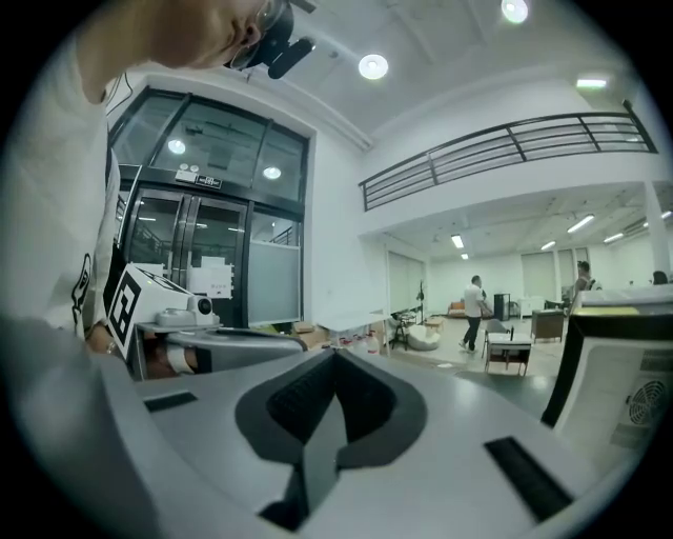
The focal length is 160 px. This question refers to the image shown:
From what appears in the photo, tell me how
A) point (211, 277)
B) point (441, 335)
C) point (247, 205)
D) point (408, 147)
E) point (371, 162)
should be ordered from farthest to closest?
point (441, 335) → point (371, 162) → point (408, 147) → point (247, 205) → point (211, 277)

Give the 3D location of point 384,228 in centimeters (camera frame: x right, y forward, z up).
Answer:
(85.3, 293.0, 78.0)

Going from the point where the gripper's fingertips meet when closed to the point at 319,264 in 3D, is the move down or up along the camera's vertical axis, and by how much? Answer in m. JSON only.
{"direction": "up", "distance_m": 0.127}

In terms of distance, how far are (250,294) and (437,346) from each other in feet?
13.84

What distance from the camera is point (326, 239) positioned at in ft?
8.82

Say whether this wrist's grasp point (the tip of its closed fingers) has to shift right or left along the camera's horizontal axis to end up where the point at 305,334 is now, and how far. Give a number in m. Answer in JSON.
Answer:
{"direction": "left", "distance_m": 0.444}

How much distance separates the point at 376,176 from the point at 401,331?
3805 mm

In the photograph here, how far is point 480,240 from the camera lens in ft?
12.26

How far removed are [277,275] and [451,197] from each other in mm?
2961

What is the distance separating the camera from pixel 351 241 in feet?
10.32

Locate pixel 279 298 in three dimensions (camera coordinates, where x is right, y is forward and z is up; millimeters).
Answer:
(-957, 2357, -457)

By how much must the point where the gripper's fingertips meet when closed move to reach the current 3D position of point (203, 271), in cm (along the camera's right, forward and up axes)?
(-171.5, 151.1, 3.1)

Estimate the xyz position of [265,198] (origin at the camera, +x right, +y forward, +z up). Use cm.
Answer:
(-115.8, 218.9, 110.0)

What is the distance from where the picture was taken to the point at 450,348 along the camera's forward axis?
307.5 centimetres

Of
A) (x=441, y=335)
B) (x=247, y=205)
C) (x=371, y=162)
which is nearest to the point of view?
(x=247, y=205)

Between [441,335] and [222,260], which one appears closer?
[222,260]

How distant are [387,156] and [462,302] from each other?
633.5cm

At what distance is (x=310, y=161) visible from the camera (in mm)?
2738

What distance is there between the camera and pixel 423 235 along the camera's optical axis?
154.59 inches

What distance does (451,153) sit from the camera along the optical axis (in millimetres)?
2035

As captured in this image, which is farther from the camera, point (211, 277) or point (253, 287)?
point (253, 287)

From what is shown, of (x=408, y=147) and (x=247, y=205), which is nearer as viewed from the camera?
(x=247, y=205)

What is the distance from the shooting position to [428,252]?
577.0cm

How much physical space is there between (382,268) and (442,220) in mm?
1799

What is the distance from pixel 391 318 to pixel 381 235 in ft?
7.16

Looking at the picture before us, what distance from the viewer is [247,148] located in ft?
6.68

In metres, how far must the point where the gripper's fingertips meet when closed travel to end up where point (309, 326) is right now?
2.08
